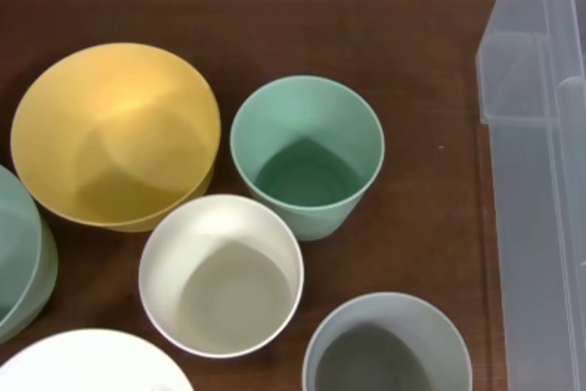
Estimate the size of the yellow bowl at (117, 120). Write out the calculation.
True size: about 11.5 cm
Opposite edges: (93, 224), (138, 45)
Size in pixels = sqrt((138 - 93)^2 + (224 - 45)^2) = 185 px
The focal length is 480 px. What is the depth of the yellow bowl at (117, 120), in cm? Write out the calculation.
Distance from the camera = focal length * true size / size in pixels = 480 * 11.5 / 185 = 29.8 cm
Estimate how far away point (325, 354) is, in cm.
29.3
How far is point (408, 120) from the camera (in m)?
0.35
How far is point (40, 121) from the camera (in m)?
0.29
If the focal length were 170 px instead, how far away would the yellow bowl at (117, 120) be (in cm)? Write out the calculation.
Distance from the camera = focal length * true size / size in pixels = 170 * 11.5 / 185 = 10.6 cm
